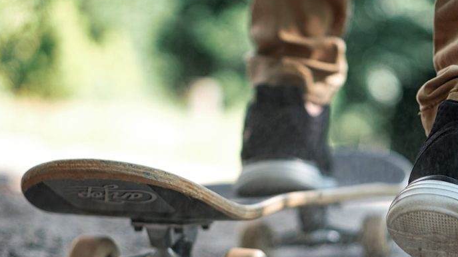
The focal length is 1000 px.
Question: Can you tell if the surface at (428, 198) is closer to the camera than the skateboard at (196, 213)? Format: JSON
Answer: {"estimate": true}

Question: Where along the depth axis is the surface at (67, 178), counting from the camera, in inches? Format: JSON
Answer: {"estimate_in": 39.7}

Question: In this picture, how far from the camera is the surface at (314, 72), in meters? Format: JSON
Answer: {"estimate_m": 1.355}

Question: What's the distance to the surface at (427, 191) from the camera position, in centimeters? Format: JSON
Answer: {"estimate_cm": 89.8}

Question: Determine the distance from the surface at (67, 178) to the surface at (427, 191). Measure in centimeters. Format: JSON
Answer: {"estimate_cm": 36.4}

